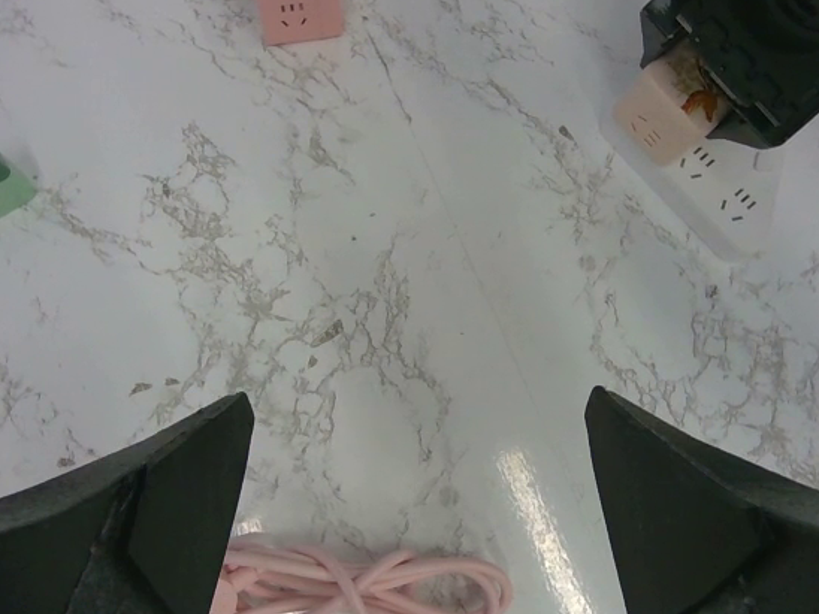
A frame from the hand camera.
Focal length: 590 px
The gap between the jaw tips and the cube located at (665, 114) is about 0.314 m.
Measured left/right from the fingertips, the strip located at (727, 196) sits 0.218 m to the right.
Along where the gripper points, the separation between its tips and the strip located at (727, 196) is 0.260 m.
